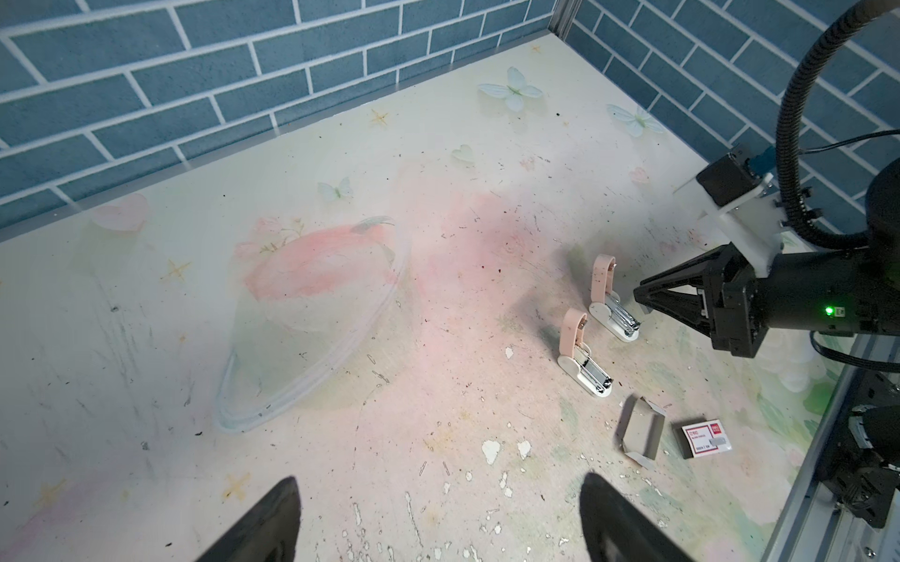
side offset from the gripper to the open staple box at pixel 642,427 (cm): 23.1 right
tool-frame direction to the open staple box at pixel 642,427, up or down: down
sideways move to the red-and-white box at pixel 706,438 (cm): 29.7 right
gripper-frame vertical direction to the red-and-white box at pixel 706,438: down
